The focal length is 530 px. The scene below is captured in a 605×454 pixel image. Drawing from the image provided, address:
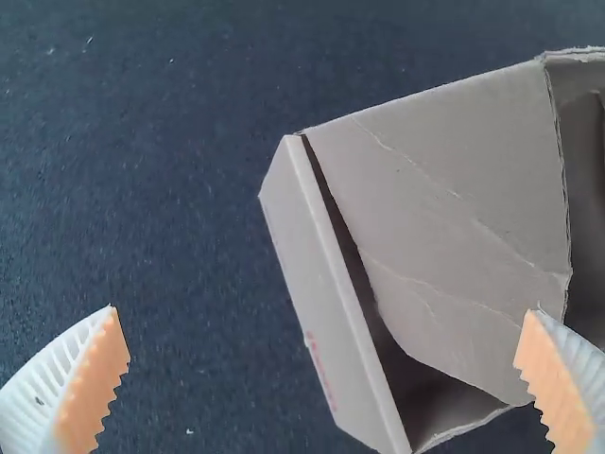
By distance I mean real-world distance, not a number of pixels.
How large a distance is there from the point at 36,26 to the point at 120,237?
15.6 centimetres

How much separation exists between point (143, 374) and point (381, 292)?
132 mm

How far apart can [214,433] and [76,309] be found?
0.306ft

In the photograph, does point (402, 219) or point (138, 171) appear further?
point (138, 171)

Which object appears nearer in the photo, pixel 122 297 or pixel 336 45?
pixel 122 297

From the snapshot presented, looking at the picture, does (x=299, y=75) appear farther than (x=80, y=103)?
Yes

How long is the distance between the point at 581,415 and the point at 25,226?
25.9cm

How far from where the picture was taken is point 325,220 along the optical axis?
180 millimetres

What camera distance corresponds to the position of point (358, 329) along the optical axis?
17.6 cm

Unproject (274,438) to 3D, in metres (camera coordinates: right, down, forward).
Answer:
(-0.026, 0.102, 0.246)

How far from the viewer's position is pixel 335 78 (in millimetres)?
293

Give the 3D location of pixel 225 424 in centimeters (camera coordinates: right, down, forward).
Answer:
(-5.0, 9.3, 24.1)

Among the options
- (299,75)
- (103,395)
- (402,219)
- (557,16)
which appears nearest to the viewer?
(103,395)

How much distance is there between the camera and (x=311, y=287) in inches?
8.43

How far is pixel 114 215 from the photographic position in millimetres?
247

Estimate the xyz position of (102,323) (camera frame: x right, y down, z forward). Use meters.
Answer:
(-0.054, 0.021, 0.115)

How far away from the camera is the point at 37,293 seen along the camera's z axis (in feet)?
0.75

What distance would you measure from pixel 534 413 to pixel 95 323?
0.867 ft

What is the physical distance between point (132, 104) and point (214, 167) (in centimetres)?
6.0

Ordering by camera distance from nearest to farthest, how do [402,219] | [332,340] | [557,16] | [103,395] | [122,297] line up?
[103,395]
[402,219]
[332,340]
[122,297]
[557,16]

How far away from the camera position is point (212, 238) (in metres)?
0.26

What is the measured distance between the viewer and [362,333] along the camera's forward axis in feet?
0.58

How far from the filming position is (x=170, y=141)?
10.31 inches
